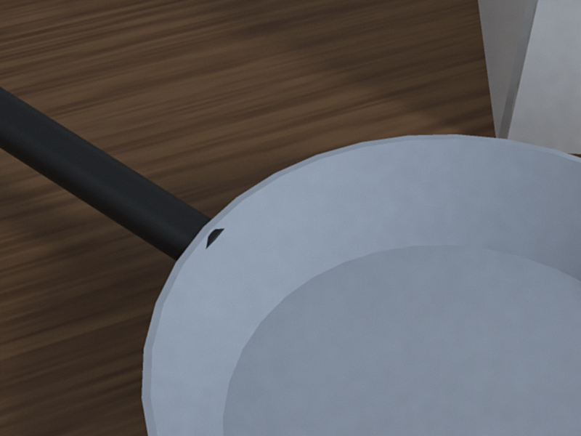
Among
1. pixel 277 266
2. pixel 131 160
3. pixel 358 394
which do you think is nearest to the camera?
pixel 358 394

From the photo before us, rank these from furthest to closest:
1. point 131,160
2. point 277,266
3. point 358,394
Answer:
point 131,160
point 277,266
point 358,394

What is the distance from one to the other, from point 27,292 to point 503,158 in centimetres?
21.1

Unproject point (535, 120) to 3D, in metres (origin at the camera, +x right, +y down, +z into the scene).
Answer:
(0.116, -0.046, 0.509)

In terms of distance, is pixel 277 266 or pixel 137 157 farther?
pixel 137 157

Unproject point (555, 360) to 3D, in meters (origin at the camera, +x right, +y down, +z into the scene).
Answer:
(0.107, 0.057, 0.431)

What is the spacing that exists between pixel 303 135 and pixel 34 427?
19.9 centimetres

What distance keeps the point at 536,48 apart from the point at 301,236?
13.7 centimetres

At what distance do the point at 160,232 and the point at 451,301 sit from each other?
125 millimetres

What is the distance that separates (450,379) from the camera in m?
0.423

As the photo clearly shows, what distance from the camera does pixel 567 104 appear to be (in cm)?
50.0

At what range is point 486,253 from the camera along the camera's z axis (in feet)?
1.543

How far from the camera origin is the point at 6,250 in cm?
47.1

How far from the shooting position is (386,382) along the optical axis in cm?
42.1

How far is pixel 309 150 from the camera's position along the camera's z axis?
0.520 meters

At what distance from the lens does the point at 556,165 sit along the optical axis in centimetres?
45.6

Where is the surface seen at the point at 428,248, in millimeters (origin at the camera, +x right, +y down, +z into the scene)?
(61, 13, 472)

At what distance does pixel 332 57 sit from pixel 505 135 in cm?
10.6

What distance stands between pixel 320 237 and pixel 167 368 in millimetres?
103

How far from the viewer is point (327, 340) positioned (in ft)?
1.428

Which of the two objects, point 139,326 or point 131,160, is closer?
point 139,326

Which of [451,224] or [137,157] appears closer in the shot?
[451,224]

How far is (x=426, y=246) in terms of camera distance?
47.2 cm
